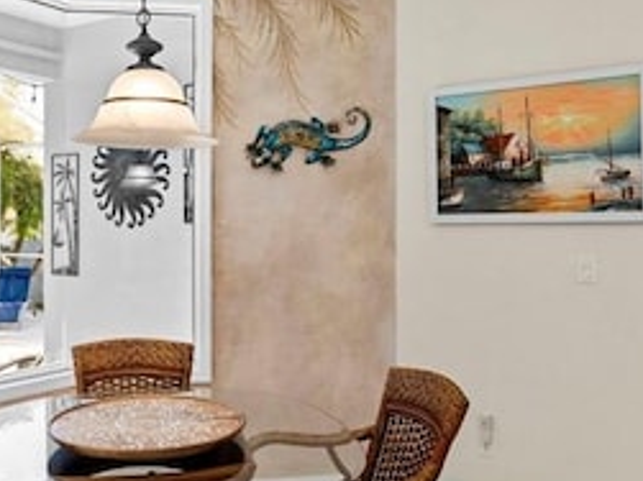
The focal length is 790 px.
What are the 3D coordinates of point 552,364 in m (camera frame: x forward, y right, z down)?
(3.68, 1.02, 0.56)

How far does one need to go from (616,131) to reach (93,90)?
238 cm

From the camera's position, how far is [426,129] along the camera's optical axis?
398 cm

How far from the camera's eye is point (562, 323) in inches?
144

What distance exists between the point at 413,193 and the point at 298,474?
1.50 m

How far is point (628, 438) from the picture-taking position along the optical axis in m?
3.51

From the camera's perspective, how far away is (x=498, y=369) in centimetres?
382

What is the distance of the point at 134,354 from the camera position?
3.07m

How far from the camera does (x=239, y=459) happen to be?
2117mm

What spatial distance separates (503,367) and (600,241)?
28.7 inches

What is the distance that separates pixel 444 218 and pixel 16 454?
8.00ft

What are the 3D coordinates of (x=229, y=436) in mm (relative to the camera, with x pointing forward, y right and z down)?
(2160, -260, 538)

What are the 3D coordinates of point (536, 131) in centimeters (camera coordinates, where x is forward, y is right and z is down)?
(369, 96, -50)

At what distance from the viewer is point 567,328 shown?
11.9ft

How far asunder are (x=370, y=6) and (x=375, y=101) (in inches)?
18.8

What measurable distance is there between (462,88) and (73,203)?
1.96m

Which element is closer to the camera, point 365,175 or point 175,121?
point 175,121

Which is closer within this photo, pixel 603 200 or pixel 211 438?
pixel 211 438

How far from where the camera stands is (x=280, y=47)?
12.8ft

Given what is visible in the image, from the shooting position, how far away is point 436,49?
3.96m
